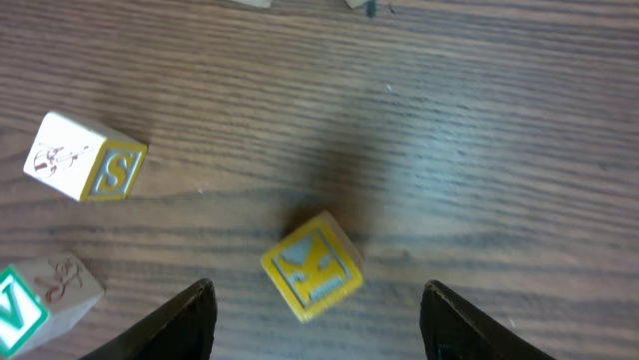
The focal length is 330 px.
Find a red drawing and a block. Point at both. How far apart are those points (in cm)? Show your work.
Red drawing: pixel (65, 279), depth ≈ 15.3 cm
Block: pixel (85, 159), depth ≈ 13.5 cm
Gap in the image plane ≈ 6.1 cm
Depth gap = 15.3 - 13.5 = 1.8 cm
Total distance = sqrt(gap in the image plane^2 + depth gap^2) = sqrt(6.1^2 + 1.8^2) = 6.4 cm
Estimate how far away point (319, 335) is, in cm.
15.1
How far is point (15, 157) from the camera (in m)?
0.175
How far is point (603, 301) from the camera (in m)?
0.135
